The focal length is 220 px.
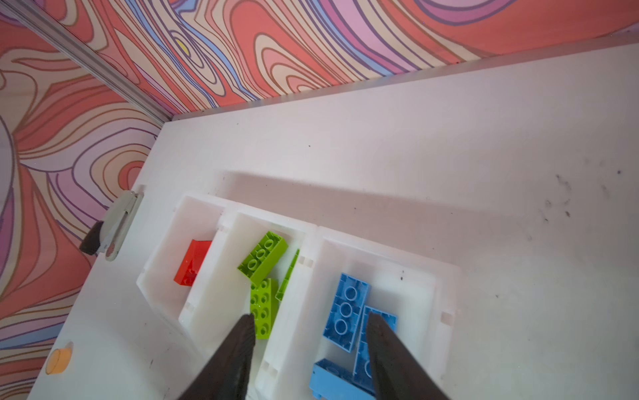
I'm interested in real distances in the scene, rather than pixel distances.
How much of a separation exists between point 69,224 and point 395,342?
2.478 feet

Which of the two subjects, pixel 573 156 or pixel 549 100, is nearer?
pixel 573 156

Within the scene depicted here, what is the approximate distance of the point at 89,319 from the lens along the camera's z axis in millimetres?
463

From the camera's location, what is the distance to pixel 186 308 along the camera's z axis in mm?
256

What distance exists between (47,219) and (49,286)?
0.146 m

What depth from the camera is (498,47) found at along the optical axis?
30.6cm

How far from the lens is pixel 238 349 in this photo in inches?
2.86

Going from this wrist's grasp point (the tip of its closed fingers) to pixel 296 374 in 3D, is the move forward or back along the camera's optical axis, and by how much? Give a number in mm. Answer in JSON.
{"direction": "forward", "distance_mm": 112}

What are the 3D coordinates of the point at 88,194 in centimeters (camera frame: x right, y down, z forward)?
(-54.8, -1.1, 56.1)

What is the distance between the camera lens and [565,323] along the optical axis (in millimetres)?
182

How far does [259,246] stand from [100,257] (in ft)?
1.606

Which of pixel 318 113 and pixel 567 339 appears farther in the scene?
pixel 318 113

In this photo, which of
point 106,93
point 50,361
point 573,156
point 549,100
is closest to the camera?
point 573,156

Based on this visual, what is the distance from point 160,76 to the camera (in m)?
0.553

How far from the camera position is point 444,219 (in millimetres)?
249

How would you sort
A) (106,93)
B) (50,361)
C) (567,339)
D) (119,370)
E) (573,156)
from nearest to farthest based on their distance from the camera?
(567,339), (573,156), (119,370), (50,361), (106,93)

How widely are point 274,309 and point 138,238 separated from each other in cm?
39.7

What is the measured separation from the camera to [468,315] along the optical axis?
20.9 cm

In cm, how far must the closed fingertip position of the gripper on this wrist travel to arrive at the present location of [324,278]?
13.2

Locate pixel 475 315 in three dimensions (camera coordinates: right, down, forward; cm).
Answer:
(15.6, 10.2, 20.8)

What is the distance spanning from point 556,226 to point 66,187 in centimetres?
86.1

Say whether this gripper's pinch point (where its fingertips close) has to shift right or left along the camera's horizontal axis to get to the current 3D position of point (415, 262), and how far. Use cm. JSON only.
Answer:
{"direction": "right", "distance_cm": 8.6}

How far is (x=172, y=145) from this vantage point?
1.926 feet

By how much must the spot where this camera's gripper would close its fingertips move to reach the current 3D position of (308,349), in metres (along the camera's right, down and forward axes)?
(0.003, 0.087, 0.123)

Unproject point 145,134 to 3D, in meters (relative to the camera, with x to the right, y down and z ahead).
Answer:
(-0.478, -0.177, 0.663)

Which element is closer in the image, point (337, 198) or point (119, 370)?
point (337, 198)

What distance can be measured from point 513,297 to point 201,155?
0.554 m
